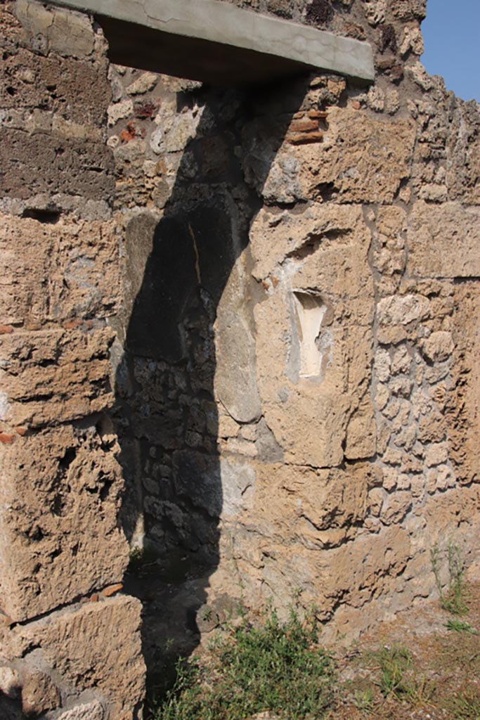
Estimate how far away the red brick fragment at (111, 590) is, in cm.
266.4
